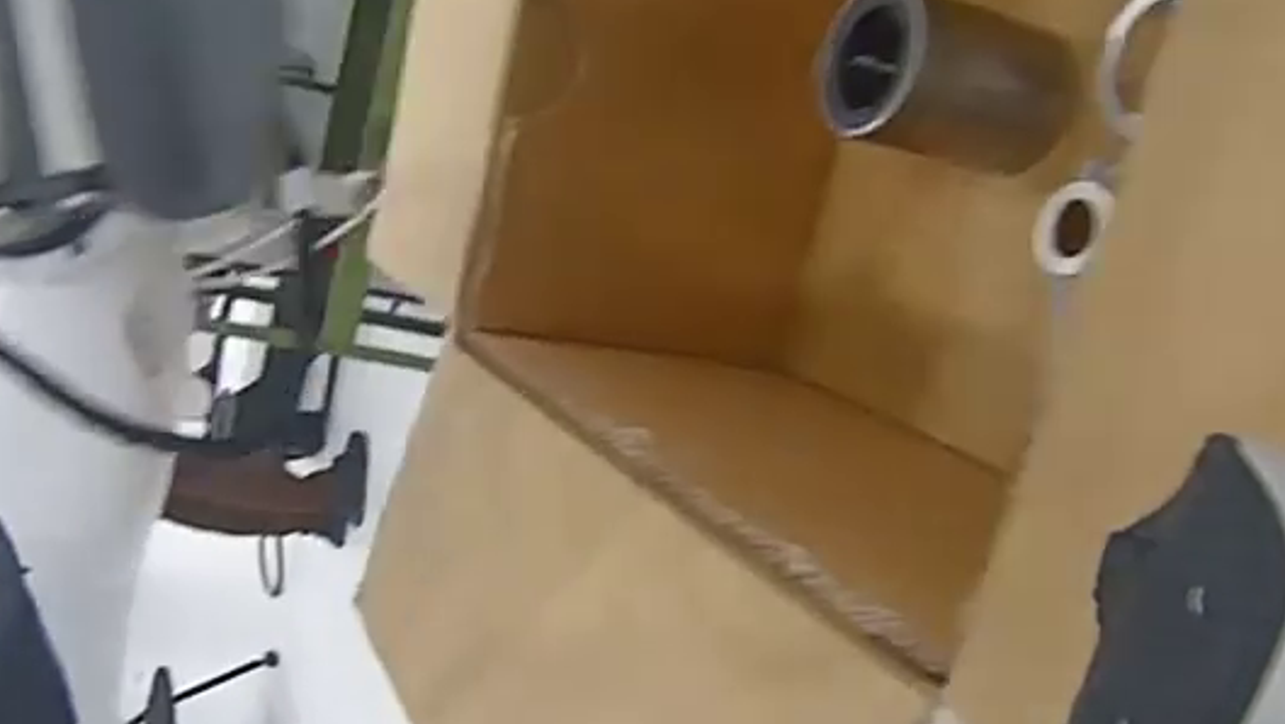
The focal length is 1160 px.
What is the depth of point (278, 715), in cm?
383.3
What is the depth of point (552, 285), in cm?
47.6
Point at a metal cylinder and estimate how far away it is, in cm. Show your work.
Pixel: (938, 76)
Opposite edges: (824, 41), (1074, 130)
Size in pixels = √((1074 − 824)² + (130 − 41)²) = 265 px
True size ≈ 9.0 cm
Depth = focal length × true size ÷ size in pixels = 1160 × 9.0 ÷ 265 = 39.4 cm
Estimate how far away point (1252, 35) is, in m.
0.153
